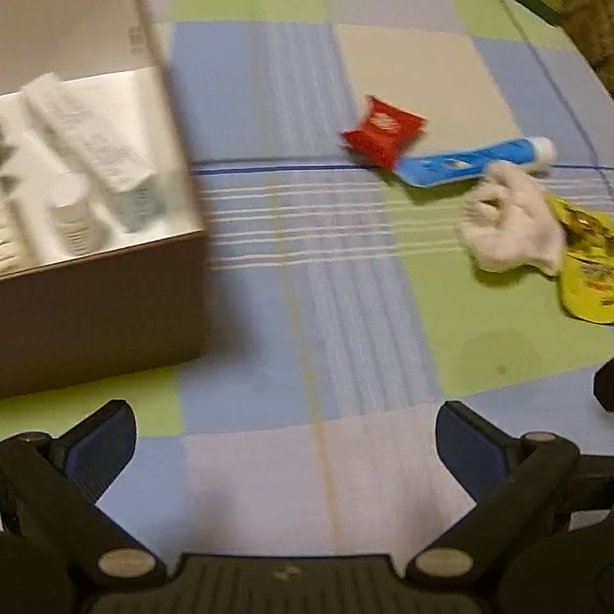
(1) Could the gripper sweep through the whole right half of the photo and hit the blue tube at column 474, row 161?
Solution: Yes
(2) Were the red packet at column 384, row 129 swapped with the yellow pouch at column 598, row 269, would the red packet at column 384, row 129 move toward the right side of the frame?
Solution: Yes
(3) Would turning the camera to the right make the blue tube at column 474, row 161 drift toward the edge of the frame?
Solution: No
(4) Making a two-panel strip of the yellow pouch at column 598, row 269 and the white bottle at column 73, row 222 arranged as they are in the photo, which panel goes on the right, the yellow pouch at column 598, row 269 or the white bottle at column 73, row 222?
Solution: The yellow pouch
